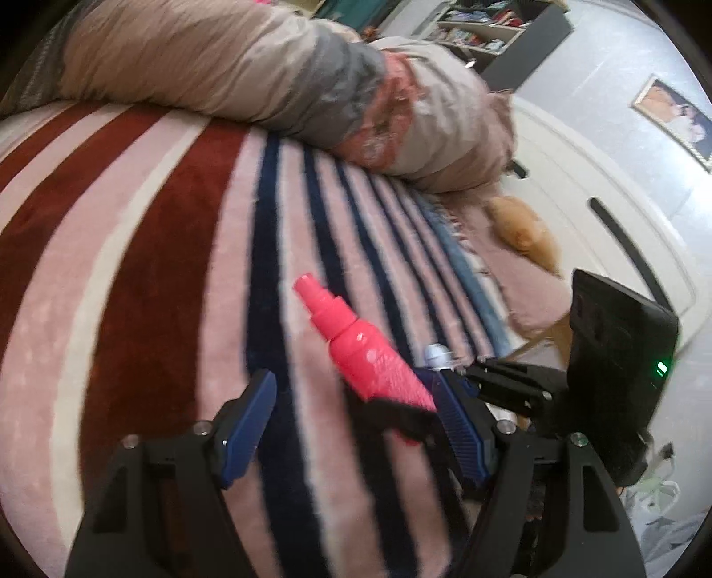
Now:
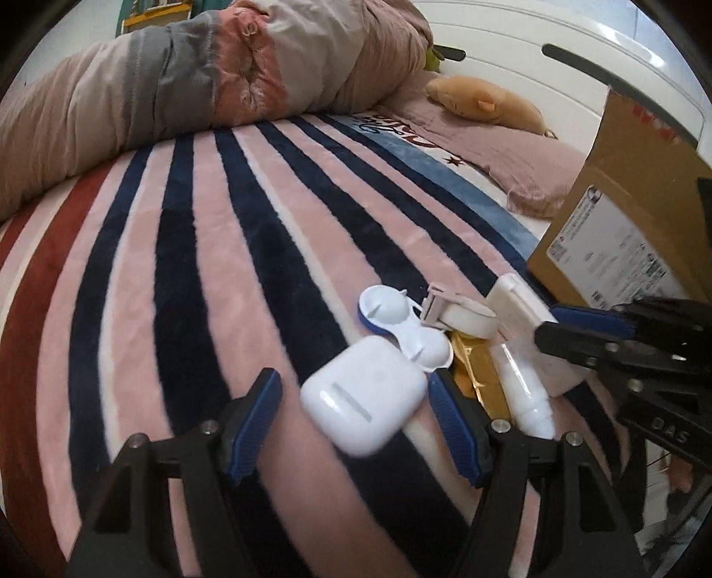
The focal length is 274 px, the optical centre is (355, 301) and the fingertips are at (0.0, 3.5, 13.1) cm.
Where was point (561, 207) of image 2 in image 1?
[539, 334]
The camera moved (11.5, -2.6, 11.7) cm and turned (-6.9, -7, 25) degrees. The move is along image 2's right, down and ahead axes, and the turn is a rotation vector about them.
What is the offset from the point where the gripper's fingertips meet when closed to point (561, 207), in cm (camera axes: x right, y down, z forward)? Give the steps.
In image 1: (539, 334)
Lens distortion: too large to triangulate
Depth by eye ≈ 15.6 cm
Right of the camera ≈ 15.9 cm
Down from the camera ≈ -7.2 cm
Offset = (right, down, depth) − fingertips = (15.9, -7.2, 15.6) − (0.0, 3.5, 13.1) = (15.9, -10.7, 2.5) cm
Would the fingertips close on that exact spot? no
